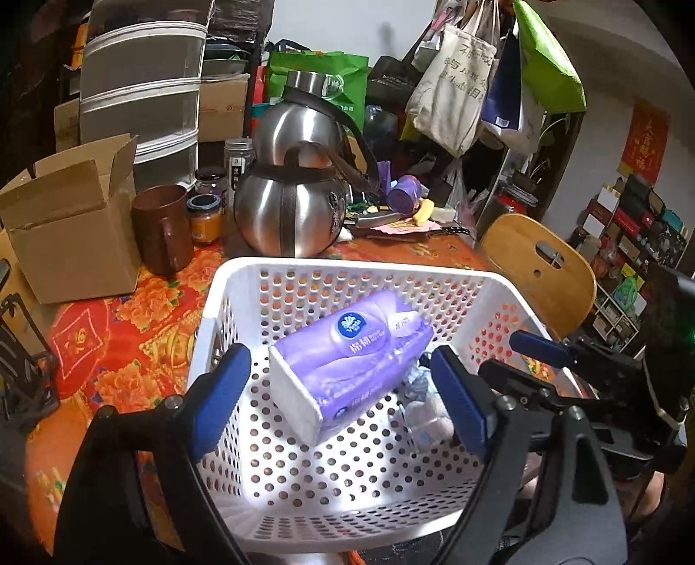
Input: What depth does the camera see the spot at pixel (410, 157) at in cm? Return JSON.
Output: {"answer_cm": 97.7}
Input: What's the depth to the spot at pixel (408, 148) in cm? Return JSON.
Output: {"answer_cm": 99.2}
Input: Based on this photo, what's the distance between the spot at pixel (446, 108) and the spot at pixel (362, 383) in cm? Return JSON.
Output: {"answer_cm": 78.2}
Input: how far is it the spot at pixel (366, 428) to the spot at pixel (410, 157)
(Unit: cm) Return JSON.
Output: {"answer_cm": 100.5}
